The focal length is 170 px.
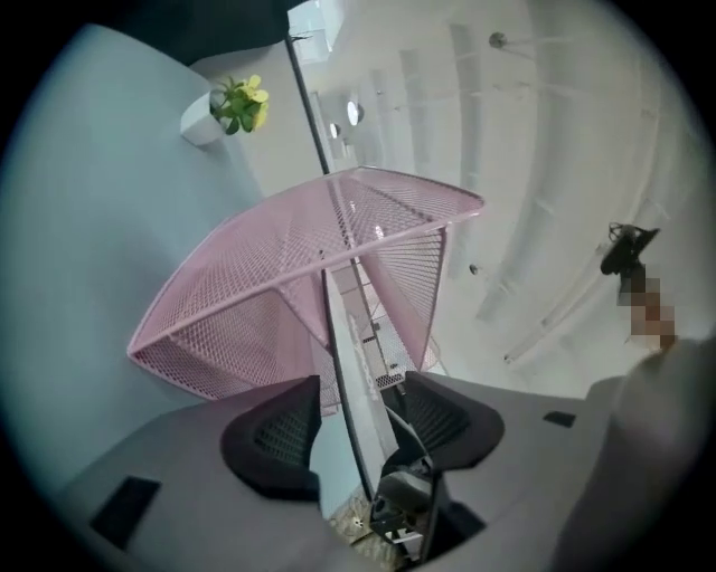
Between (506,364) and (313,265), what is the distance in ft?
13.69

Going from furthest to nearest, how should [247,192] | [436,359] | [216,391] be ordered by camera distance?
[247,192] → [436,359] → [216,391]

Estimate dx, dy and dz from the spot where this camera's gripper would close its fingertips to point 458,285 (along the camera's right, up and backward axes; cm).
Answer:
(241.7, 11.9, -375.4)

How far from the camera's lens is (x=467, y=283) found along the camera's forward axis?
3.54m

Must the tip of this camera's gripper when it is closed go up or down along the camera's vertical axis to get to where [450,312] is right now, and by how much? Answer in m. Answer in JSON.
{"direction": "down", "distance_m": 0.505}

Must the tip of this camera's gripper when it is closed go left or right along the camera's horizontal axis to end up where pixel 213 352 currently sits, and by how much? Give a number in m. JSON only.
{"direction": "left", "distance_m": 0.109}

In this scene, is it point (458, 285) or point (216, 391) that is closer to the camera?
point (216, 391)

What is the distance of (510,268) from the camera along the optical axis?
2.34 m

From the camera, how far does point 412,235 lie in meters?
0.07

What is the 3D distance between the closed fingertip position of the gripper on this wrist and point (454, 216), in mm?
105

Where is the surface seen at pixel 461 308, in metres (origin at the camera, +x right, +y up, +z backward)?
(2.344, -0.486, -3.575)

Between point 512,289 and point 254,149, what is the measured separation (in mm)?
3678

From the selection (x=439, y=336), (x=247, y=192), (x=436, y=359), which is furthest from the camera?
(x=439, y=336)

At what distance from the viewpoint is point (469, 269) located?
3333 mm

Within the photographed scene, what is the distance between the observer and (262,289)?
0.06 meters

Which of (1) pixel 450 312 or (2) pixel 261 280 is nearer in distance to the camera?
(2) pixel 261 280

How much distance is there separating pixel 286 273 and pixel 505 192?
3.30 m

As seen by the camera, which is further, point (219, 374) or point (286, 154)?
point (286, 154)

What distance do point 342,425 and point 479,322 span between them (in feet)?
12.97

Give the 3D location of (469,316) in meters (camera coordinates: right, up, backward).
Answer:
(2.460, -0.651, -3.417)

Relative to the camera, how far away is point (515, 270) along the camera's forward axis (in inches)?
89.06

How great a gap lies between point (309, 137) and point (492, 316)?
4.12 meters

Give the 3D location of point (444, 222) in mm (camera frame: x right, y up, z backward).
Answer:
(42, 33, -77)

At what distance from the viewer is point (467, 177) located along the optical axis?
244.2cm

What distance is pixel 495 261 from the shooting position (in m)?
2.63

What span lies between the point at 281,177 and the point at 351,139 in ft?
18.54

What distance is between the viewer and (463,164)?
92.74 inches
